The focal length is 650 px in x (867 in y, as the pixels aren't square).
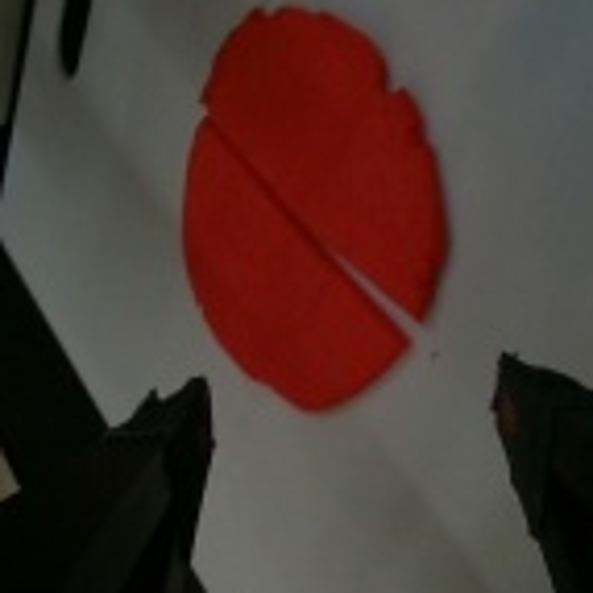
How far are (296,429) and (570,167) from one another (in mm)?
123

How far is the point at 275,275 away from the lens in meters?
0.247

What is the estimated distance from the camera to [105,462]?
10.4 centimetres

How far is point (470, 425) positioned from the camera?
0.659 feet

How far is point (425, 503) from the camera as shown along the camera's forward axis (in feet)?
0.702

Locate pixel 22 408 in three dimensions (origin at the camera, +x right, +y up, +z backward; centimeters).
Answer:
(-16.6, -5.1, -39.9)

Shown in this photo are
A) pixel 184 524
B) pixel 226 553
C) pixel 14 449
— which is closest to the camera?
pixel 184 524

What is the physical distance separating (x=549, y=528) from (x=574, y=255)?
7.5 centimetres

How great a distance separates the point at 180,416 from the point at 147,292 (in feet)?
0.619

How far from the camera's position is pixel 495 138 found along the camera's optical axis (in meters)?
0.188

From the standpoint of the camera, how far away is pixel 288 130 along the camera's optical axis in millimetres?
239

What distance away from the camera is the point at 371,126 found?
215mm

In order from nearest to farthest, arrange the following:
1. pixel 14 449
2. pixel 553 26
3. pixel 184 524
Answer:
pixel 184 524, pixel 553 26, pixel 14 449

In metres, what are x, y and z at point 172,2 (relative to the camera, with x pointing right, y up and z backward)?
(-0.052, 0.092, -0.276)

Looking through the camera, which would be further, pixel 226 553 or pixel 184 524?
pixel 226 553

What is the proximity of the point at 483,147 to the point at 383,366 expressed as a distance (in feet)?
0.209

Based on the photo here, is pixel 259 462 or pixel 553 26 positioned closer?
pixel 553 26

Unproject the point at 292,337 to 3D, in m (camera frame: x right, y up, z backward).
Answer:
(-0.001, -0.012, -0.244)

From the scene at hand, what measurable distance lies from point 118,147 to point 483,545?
0.211 metres

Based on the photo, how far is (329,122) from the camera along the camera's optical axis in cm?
22.6

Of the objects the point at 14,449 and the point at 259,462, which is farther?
the point at 14,449

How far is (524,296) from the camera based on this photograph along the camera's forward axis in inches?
7.33

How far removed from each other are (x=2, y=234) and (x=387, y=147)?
0.275m
